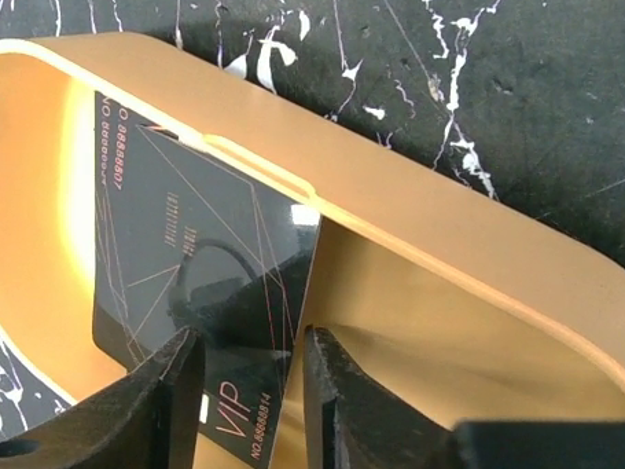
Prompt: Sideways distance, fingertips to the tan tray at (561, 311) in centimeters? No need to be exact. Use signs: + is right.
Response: 5

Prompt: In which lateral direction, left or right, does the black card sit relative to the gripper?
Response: left

